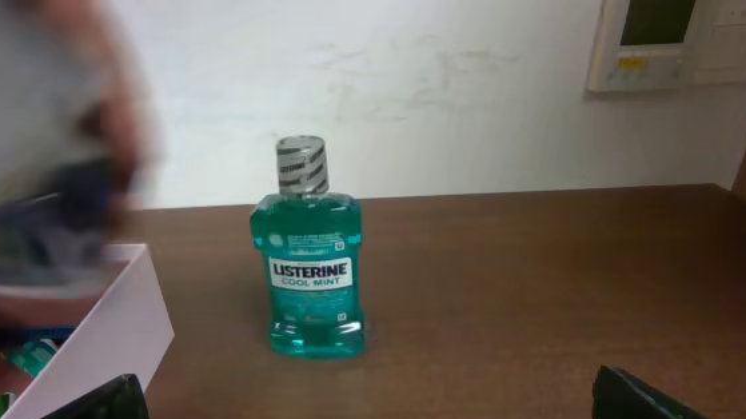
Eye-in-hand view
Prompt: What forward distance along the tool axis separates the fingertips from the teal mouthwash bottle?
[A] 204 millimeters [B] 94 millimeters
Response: A

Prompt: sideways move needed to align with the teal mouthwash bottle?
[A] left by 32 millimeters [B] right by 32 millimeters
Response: A

